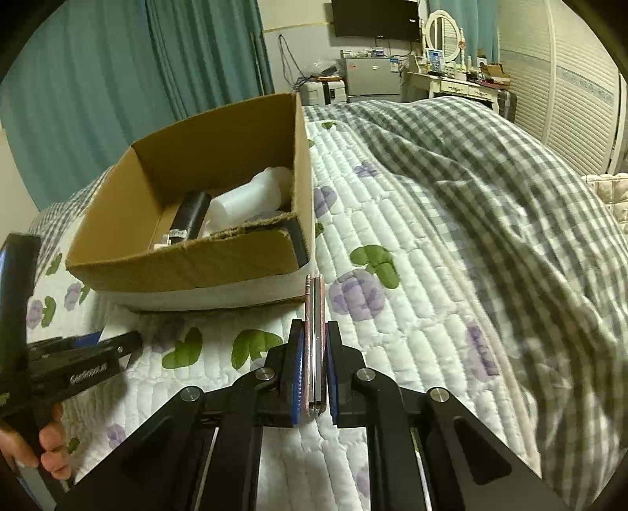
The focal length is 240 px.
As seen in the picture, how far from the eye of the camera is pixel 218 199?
0.199m

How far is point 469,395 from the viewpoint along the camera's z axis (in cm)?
11.6

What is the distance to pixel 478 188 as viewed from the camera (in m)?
0.170

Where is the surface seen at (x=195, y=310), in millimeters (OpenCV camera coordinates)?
(-115, 45, 212)

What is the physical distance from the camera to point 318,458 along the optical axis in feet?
0.399

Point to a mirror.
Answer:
(447,49)

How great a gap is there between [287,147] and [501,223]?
240mm

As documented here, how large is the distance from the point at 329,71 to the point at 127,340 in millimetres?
1812

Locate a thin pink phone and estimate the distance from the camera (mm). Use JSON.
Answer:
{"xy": [315, 315], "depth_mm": 107}

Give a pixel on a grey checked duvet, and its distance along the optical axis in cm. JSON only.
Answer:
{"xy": [491, 197], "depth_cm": 15.8}

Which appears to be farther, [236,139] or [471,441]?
[236,139]

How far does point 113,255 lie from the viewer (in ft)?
0.644

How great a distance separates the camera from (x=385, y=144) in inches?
11.05

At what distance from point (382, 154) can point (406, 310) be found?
0.697 ft

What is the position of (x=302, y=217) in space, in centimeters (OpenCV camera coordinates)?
(-0.7, -2.5, 13.1)

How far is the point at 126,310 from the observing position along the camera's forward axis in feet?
0.703

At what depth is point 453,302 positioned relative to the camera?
0.511 ft

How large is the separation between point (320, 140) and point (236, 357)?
31.2 cm

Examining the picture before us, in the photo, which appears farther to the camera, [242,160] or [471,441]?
[242,160]

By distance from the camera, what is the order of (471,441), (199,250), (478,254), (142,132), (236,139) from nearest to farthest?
(471,441)
(199,250)
(478,254)
(236,139)
(142,132)
